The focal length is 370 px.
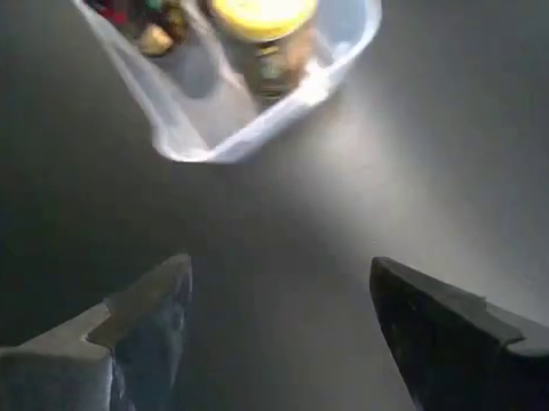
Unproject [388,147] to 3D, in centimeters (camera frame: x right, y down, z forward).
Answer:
(8.2, -4.2, 27.7)

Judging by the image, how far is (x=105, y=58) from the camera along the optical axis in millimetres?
294

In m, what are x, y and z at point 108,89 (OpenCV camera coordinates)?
(-0.136, -0.095, 0.294)

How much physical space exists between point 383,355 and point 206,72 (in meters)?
0.251

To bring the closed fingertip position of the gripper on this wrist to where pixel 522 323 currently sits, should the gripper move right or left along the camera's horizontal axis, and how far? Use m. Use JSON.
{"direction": "right", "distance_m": 0.042}

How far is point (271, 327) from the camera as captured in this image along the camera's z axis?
0.918ft

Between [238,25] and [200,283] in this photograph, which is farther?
[200,283]

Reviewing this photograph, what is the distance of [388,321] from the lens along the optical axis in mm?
97

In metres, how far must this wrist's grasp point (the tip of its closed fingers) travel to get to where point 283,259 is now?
0.172

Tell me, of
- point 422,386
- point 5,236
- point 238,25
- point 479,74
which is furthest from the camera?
point 5,236

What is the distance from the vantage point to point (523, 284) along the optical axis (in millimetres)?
268

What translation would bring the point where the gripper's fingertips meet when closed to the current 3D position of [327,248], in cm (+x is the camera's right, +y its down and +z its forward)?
(3.6, 1.3, 16.9)

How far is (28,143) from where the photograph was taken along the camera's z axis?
297 millimetres

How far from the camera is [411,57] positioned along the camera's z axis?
277 millimetres

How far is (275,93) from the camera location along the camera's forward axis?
264 millimetres

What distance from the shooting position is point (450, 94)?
275 millimetres

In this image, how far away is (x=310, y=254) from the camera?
0.916 ft

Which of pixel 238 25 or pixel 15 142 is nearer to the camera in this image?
pixel 238 25

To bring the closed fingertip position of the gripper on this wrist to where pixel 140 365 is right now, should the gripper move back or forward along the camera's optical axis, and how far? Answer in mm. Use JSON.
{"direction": "back", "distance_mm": 41}

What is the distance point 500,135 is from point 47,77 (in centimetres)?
35.6

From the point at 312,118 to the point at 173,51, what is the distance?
0.390 feet

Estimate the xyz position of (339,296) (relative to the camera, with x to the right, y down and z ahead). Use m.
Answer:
(0.047, 0.067, 0.277)

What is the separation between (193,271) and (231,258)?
32 mm

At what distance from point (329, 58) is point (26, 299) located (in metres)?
0.313

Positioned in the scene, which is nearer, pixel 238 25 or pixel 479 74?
pixel 238 25

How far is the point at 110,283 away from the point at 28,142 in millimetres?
139

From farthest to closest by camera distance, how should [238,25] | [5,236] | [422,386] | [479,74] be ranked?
[5,236] > [479,74] > [238,25] > [422,386]
